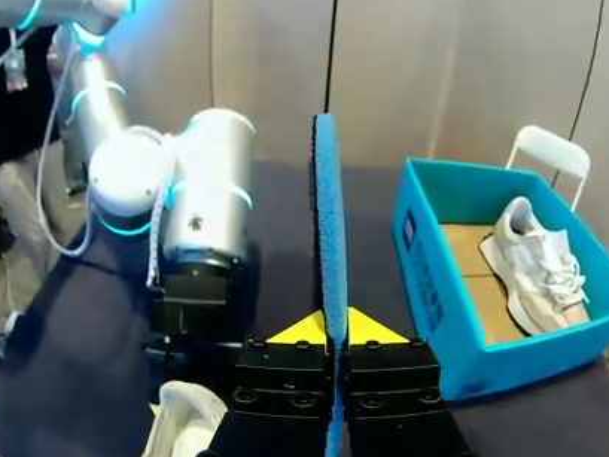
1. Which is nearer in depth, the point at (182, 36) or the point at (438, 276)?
point at (438, 276)
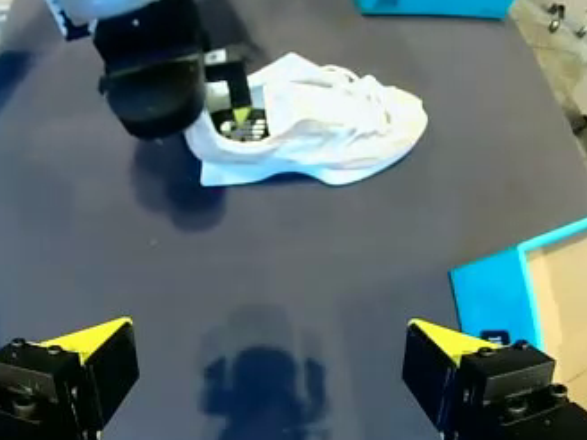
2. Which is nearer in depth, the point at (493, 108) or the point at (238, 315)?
point at (238, 315)
